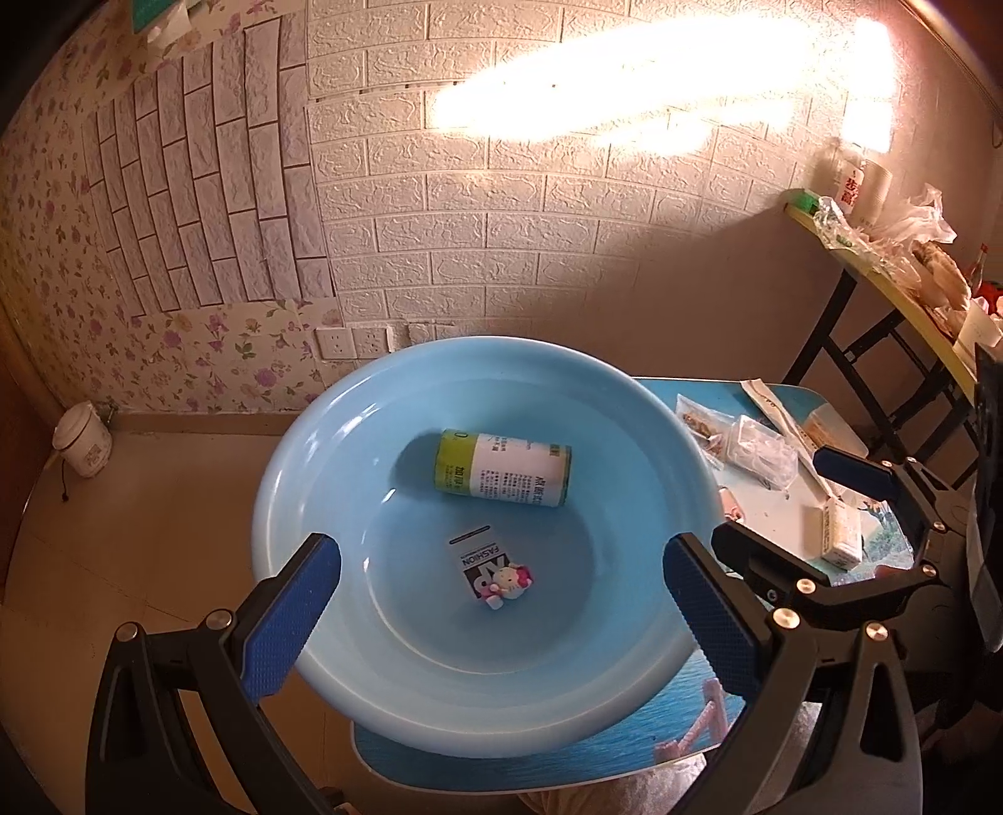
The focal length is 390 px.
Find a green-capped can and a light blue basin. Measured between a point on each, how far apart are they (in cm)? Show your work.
Green-capped can: pixel (499, 468), depth ≈ 26.1 cm
Light blue basin: pixel (405, 652), depth ≈ 20.2 cm
Gap in the image plane ≈ 12.4 cm
Depth gap = 26.1 − 20.2 = 5.9 cm
Straight-line distance = √(gap in the image plane² + depth gap²) = √(12.4² + 5.9²) = 13.7 cm
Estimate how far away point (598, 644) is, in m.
0.196
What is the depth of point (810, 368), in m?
0.866
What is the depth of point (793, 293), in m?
0.680
